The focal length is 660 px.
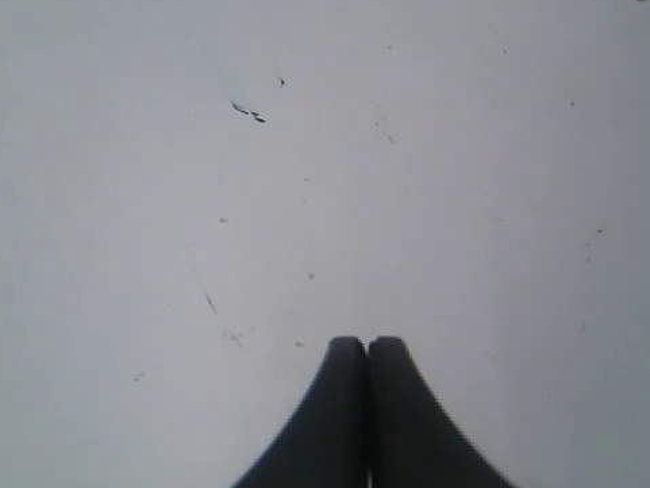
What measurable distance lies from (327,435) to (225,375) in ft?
0.511

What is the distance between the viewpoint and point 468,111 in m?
0.232

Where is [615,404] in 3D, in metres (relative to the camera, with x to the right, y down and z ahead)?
(0.094, 0.052, 0.217)

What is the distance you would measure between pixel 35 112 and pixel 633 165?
0.708 ft

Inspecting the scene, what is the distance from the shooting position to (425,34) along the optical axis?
9.30 inches

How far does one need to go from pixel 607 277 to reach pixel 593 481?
6.5 centimetres

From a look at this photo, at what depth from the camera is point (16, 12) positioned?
0.258 m

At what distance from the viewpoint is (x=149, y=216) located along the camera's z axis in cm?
24.3

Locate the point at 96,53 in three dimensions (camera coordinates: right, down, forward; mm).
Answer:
(-85, -72, 252)

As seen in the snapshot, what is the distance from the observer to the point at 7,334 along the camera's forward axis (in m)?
0.246

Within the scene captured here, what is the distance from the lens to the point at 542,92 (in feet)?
0.751

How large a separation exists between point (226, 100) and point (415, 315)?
0.340 feet

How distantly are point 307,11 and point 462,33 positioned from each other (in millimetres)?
58

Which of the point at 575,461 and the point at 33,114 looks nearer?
the point at 575,461

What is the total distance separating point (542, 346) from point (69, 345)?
164mm

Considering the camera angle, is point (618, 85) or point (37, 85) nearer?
point (618, 85)

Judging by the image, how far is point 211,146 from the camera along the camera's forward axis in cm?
24.3

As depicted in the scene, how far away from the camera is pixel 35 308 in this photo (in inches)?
9.67

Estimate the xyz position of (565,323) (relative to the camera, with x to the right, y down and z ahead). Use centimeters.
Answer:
(8.0, 2.7, 22.1)

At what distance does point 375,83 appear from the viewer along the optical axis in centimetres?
23.7
